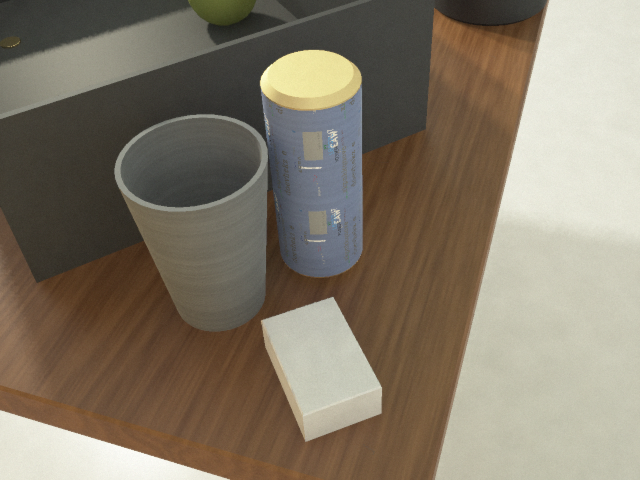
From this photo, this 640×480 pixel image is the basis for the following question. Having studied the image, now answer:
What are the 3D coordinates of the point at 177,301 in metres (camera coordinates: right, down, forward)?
(-0.082, 0.035, 0.425)

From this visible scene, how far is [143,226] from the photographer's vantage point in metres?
0.375

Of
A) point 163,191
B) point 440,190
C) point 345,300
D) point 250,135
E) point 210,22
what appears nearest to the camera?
point 250,135

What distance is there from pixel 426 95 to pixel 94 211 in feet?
0.821

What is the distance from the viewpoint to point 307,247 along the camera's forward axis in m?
0.440

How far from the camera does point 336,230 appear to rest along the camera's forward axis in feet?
1.415

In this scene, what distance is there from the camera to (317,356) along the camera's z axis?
38.9 cm

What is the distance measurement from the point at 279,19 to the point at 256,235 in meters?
0.358

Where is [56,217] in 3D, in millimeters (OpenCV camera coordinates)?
(-160, -14, 448)

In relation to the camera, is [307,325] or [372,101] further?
[372,101]

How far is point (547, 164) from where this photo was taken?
181.1 centimetres

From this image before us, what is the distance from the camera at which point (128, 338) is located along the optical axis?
0.436m

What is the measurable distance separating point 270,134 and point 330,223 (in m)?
0.065

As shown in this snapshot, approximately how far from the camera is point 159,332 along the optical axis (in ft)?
1.438

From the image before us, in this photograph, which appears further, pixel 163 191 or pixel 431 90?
pixel 431 90

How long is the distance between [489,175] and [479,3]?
20.8 cm

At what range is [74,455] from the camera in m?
1.310
